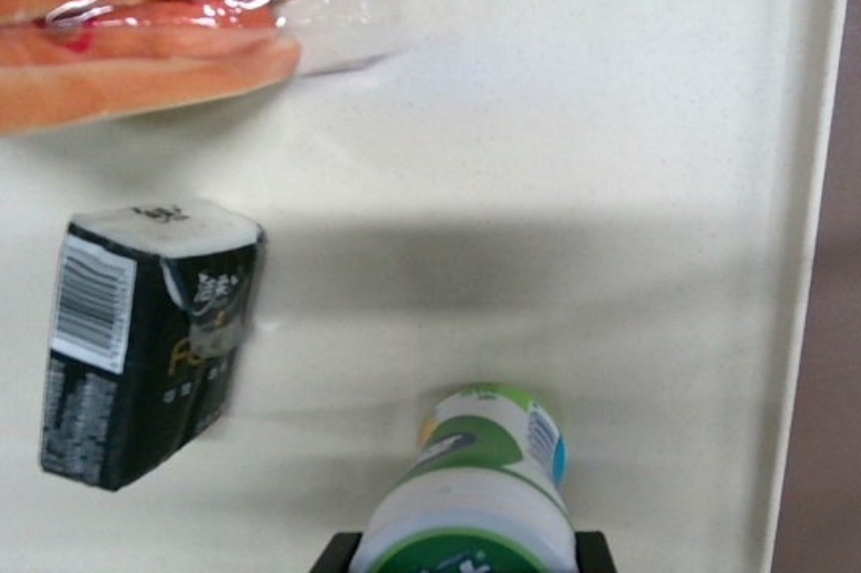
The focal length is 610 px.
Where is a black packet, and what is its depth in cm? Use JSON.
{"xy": [154, 277], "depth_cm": 14.9}
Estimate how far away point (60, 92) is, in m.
0.120
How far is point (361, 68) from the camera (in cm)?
17.8
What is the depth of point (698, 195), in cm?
18.2
